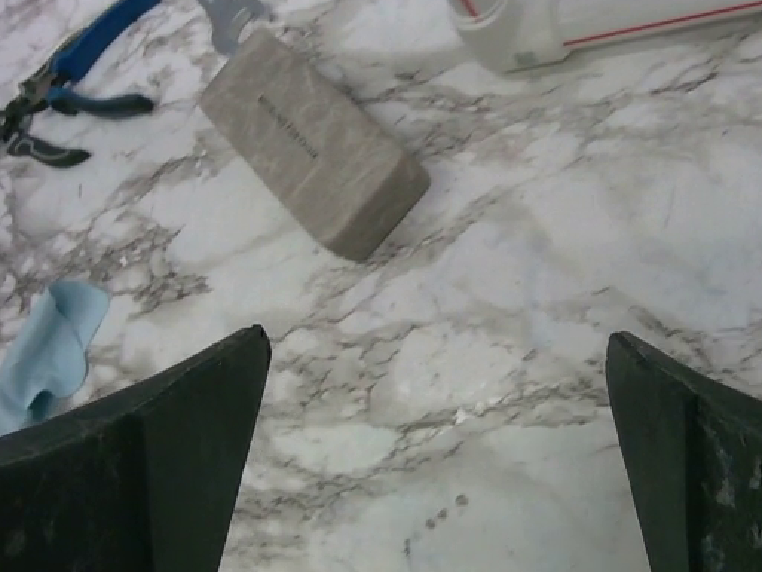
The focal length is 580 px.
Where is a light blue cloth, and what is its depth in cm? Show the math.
Location: (43, 370)
Edges: (8, 354), (82, 381)
Size in pixels = √((82 - 8)² + (381 - 354)²) = 79 px
Real size ≈ 5.2 cm
Depth = focal length × real size / size in pixels = 580 × 5.2 / 79 = 38.2 cm
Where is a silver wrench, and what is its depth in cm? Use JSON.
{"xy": [229, 14], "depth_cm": 42.8}
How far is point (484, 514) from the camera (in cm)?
26.1
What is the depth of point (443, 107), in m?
0.331
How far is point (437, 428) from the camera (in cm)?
28.1
